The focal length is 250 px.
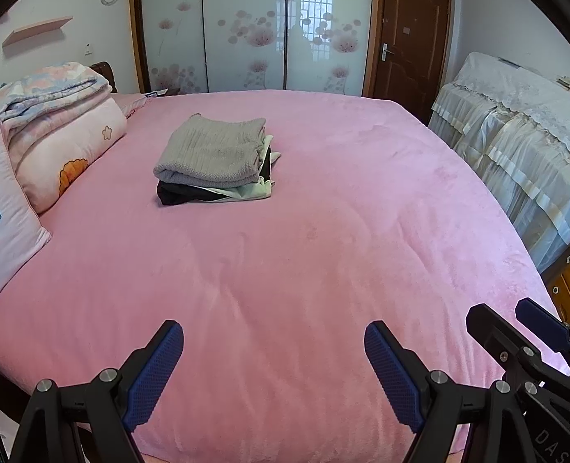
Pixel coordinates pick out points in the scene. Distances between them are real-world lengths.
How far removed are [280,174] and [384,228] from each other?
321 millimetres

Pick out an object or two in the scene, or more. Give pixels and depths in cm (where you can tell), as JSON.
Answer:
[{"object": "folded quilt", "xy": [47, 97]}, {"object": "pink bed", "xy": [313, 257], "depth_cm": 47.7}, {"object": "brown door", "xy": [408, 40]}, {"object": "lace-covered cabinet", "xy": [519, 134]}, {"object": "sliding wardrobe", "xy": [248, 35]}]

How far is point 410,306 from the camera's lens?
0.401 meters

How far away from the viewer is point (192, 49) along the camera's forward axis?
1.798m

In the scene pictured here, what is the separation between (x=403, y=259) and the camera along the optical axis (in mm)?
481

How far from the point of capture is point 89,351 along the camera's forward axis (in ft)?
0.997

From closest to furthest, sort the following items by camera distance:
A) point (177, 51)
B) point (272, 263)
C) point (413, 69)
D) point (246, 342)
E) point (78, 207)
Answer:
point (246, 342)
point (272, 263)
point (78, 207)
point (177, 51)
point (413, 69)

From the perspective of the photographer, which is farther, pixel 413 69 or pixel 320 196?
pixel 413 69

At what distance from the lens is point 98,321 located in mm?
348

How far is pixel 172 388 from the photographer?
0.288 metres

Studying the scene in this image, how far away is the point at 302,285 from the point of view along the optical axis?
1.414 ft

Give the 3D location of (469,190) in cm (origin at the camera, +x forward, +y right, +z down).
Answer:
(71.6, 65.9, -16.4)

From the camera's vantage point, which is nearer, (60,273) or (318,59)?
(60,273)

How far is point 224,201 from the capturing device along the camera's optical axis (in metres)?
0.597

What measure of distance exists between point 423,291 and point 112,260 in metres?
0.650

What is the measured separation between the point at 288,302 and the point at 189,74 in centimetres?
247.8

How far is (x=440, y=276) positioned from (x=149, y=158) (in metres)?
0.954

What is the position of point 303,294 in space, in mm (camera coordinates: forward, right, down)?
(417, 32, 107)
